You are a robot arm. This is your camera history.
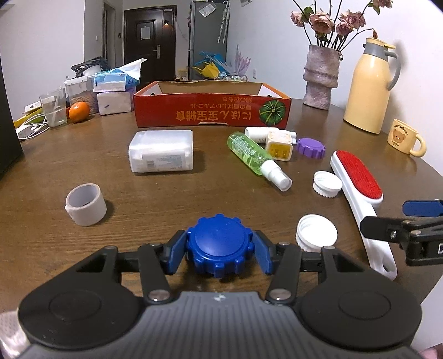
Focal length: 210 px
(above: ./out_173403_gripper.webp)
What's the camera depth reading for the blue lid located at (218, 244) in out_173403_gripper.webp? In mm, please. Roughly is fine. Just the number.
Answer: 140
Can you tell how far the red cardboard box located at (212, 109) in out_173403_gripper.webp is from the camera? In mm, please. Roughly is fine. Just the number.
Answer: 394
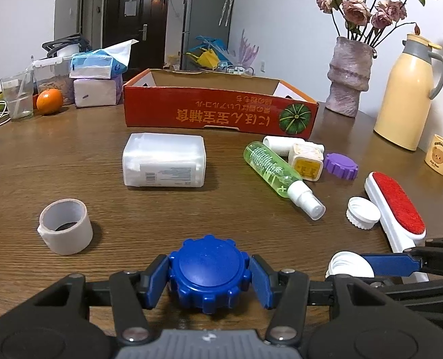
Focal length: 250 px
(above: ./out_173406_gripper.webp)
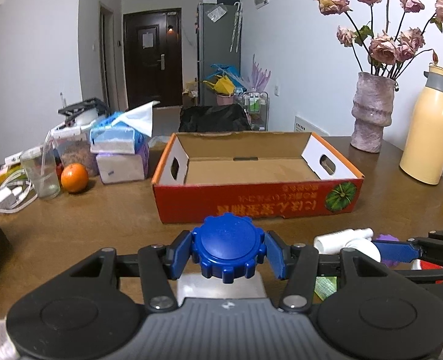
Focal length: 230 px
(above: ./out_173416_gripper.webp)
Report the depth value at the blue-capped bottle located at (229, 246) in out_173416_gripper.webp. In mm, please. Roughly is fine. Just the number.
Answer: 139
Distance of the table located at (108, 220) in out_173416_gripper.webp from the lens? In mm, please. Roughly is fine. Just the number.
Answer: 344
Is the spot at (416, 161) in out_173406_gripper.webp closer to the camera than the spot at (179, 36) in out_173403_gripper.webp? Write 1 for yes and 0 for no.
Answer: 1
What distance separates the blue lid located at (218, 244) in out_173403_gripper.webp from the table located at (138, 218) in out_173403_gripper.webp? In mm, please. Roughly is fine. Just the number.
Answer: 103
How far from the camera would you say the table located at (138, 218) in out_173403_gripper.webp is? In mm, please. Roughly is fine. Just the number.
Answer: 200
